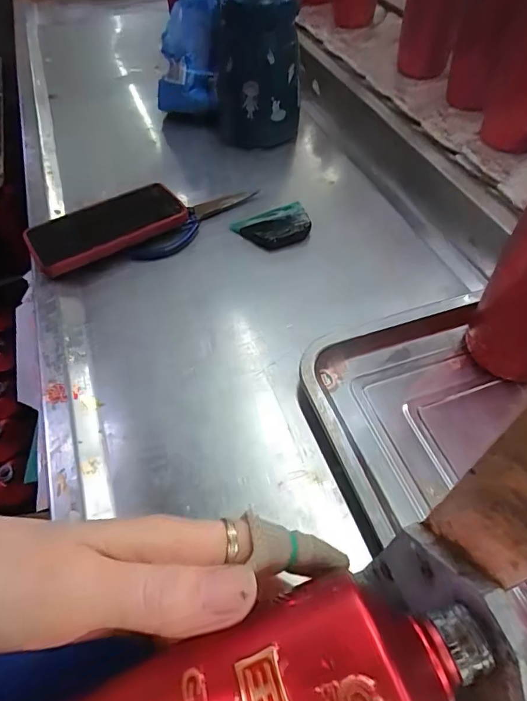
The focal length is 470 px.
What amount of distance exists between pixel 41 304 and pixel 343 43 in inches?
29.40

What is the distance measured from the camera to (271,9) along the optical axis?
0.55 meters

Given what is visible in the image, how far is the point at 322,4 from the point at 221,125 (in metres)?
0.50

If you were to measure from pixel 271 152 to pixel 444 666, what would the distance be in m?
0.62

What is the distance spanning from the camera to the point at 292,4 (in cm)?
55.7

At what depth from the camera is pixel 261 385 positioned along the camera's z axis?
404 millimetres

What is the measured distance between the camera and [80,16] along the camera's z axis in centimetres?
95.3

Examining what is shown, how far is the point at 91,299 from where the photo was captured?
0.47m

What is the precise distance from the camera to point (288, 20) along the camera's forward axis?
55.7 centimetres

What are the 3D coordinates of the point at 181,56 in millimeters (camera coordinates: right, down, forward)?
(-120, -431, 661)

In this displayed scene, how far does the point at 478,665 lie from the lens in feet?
0.64

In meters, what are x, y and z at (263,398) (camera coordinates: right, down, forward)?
(0.000, 0.040, 0.397)

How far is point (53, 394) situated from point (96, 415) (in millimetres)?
42

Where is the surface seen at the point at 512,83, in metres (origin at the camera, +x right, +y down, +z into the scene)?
(0.302, -0.324, 0.563)

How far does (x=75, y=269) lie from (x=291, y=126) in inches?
14.42

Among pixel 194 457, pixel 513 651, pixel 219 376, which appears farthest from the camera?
pixel 219 376

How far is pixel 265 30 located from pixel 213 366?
0.42 metres

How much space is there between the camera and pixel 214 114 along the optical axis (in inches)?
26.66

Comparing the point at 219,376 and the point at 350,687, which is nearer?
the point at 350,687

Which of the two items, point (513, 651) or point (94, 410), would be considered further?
point (94, 410)

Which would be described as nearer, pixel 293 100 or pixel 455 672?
pixel 455 672

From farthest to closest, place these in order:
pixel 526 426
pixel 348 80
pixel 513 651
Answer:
pixel 348 80 → pixel 513 651 → pixel 526 426

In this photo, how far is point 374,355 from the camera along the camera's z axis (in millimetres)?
421
